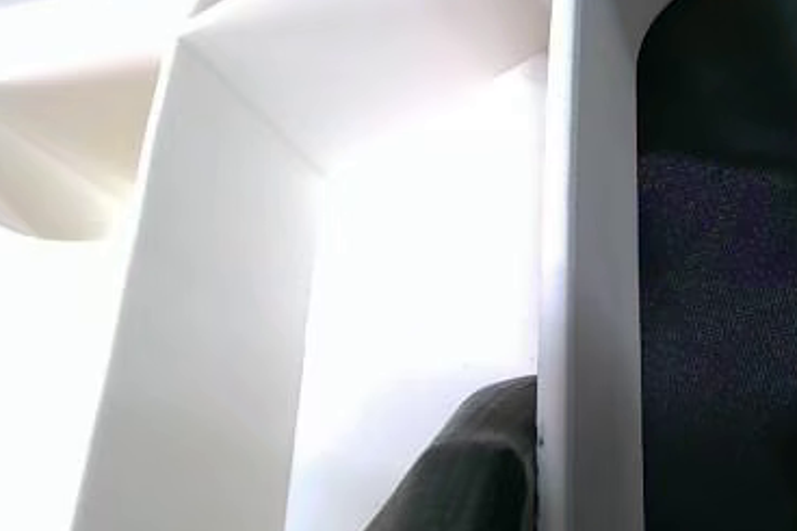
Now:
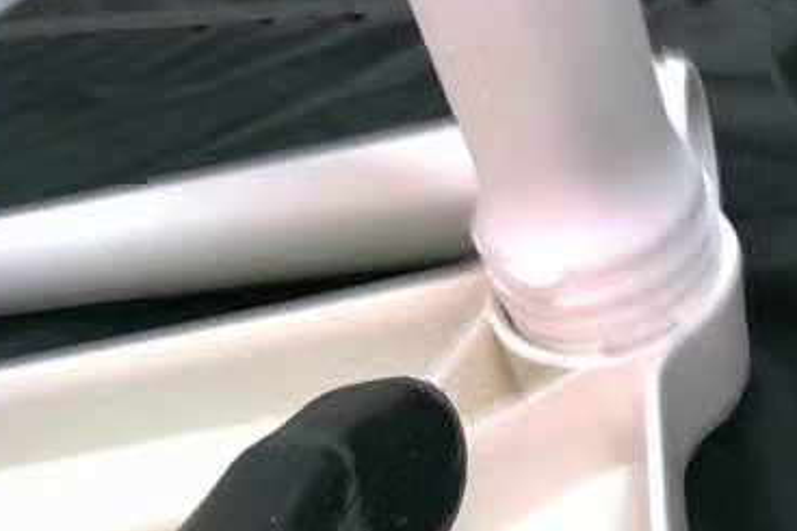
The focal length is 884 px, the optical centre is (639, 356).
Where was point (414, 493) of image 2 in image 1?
on the gripper
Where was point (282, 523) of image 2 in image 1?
on the gripper
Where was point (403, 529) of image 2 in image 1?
on the gripper
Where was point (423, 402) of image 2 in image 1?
on the gripper
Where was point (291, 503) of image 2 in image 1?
on the gripper
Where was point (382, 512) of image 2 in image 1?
on the gripper
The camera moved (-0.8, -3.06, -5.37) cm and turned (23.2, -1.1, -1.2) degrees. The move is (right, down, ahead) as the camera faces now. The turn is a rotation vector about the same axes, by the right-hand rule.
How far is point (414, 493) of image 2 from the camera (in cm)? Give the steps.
In image 1: it moves with the camera, so can't triangulate
Estimated depth ≈ 8.9 cm
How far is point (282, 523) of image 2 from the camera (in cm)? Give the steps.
In image 1: it moves with the camera, so can't triangulate
Estimated depth ≈ 6.5 cm
